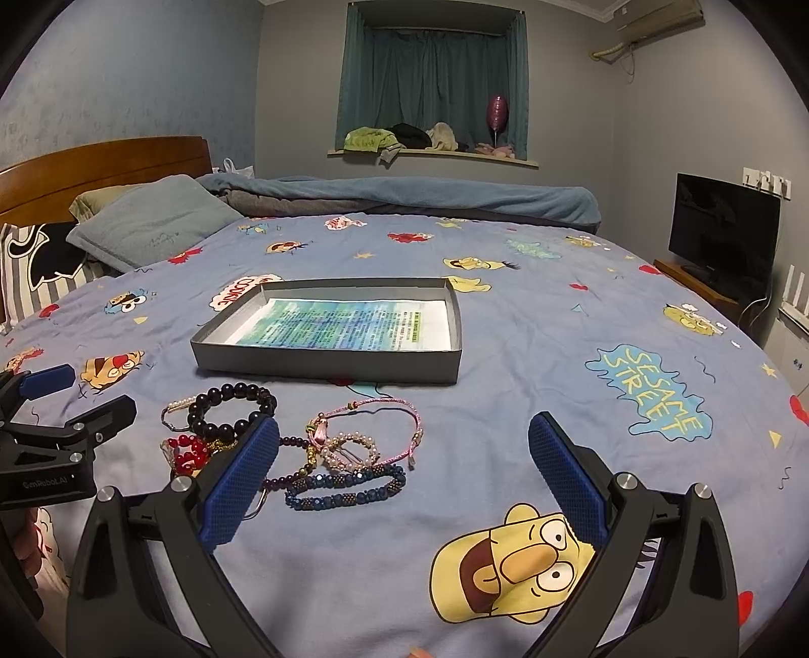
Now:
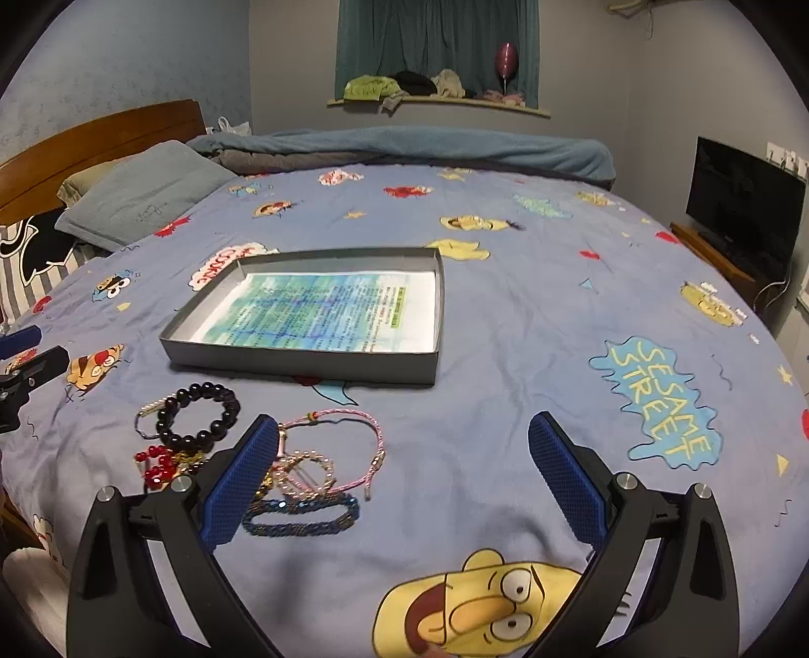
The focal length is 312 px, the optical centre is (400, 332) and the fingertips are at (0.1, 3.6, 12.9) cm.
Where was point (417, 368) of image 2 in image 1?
[442, 367]
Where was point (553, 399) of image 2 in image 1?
[560, 391]
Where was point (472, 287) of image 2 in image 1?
[478, 312]
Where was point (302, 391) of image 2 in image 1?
[337, 389]
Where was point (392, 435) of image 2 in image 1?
[427, 418]
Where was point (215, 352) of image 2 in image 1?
[251, 354]
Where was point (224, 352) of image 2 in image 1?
[261, 353]
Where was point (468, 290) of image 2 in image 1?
[475, 314]
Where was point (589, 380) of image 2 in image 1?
[588, 378]
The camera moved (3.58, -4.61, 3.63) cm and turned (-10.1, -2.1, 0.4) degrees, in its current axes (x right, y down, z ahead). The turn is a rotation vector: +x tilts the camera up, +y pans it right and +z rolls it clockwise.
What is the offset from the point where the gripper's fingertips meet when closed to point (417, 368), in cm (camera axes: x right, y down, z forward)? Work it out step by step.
Same point in image 1: (442, 367)
Lens distortion: small
Corrected for the turn = (442, 367) rotated by (10.1, 2.1, -0.4) degrees = (454, 312)
Disparity in y = 312 - 368 = -56 px
Pixels from centre = 312 - 332 = -20 px
Depth = (focal length * move down - pixels from centre * move ahead) / disparity = (312 * (-4.61) - (-20) * 3.63) / (-56) = (-1438.32 - (-72.6)) / (-56) = -1365.72 / (-56) = 24.4 cm
Right of the camera = (x - centre x) * depth / focal length = (417 - 400) * 24.4 / 312 = 1.3 cm
Down from the camera = (y - centre y) * depth / focal length = (368 - 332) * 24.4 / 312 = 2.8 cm
From the fingertips = (right, down, depth) - fingertips = (1.3, 2.8, 24.4) - (0.1, 3.6, 12.9) = (1.2, -0.8, 11.5) cm
Would the fingertips close on that exact spot? no
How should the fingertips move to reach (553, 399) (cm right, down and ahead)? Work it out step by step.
Same point in image 1: (560, 391)
Lens distortion: large, but it has little effect on this depth
Corrected for the turn = (560, 391) rotated by (10.1, 2.1, -0.4) degrees = (572, 335)
Disparity in y = 335 - 399 = -64 px
Pixels from centre = 335 - 332 = 3 px
Depth = (focal length * move down - pixels from centre * move ahead) / disparity = (312 * (-4.61) - 3 * 3.63) / (-64) = (-1438.32 - 10.89) / (-64) = -1449.21 / (-64) = 22.6 cm
Right of the camera ~ 12.3 cm
Down from the camera ~ 5.4 cm
From the fingertips = (right, down, depth) - fingertips = (12.3, 5.4, 22.6) - (0.1, 3.6, 12.9) = (12.2, 1.8, 9.7) cm
Would the fingertips close on that exact spot? no
